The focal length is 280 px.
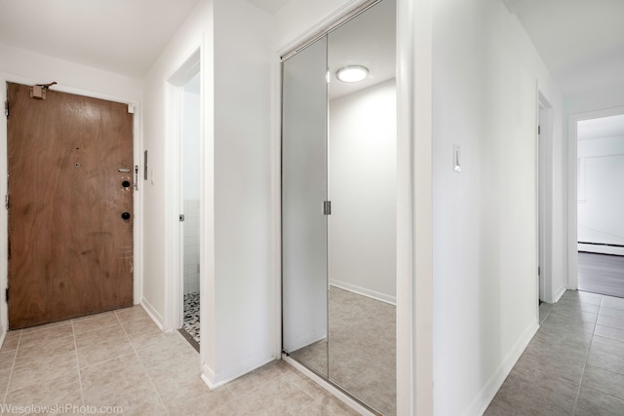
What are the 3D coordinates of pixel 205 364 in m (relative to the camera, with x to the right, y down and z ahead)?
(-0.69, 1.02, 1.79)

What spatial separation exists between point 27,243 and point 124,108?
1569mm

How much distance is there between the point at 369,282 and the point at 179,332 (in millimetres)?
1786

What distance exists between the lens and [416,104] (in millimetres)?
1162

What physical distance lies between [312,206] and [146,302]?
226 cm

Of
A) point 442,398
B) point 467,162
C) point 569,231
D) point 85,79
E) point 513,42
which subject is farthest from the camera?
point 569,231

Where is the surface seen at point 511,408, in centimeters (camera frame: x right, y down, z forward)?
(110, 111, 152)

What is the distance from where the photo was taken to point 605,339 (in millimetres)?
2281

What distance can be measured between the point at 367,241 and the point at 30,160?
120 inches

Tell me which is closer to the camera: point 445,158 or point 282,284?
point 445,158

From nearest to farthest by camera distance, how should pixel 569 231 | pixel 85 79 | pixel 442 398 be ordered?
pixel 442 398, pixel 85 79, pixel 569 231

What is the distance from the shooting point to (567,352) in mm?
2096

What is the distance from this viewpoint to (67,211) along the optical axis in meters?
2.65

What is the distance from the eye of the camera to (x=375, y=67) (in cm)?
159

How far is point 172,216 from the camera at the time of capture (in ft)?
7.88

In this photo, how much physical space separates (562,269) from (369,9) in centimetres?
400

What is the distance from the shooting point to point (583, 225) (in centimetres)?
667

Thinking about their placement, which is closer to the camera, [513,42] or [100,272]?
[513,42]

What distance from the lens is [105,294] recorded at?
2.85m

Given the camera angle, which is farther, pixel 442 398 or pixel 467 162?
pixel 467 162

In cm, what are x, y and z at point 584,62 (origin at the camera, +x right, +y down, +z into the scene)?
(275, -146, 277)

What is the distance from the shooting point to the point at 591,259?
5.46m

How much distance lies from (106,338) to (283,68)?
2598mm
